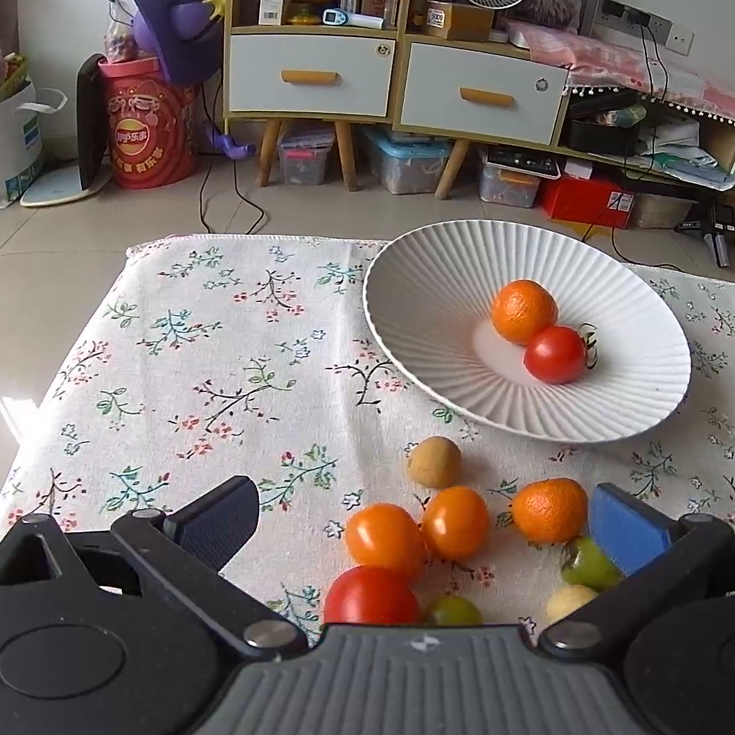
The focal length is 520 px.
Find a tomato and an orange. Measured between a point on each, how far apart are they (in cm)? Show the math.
Tomato: at (375, 596), depth ≈ 17.5 cm
Orange: at (526, 308), depth ≈ 30.7 cm
Offset across the image ≈ 14.3 cm
Depth offset = 30.7 - 17.5 = 13.2 cm
Total distance = √(offset across the image² + depth offset²) = √(14.3² + 13.2²) = 19.5 cm
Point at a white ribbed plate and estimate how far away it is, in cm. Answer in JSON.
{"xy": [429, 289], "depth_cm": 33.1}
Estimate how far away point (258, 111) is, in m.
0.991
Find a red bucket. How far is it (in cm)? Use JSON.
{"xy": [152, 136], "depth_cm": 102.3}
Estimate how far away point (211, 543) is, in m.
0.108
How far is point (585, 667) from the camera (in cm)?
5.3
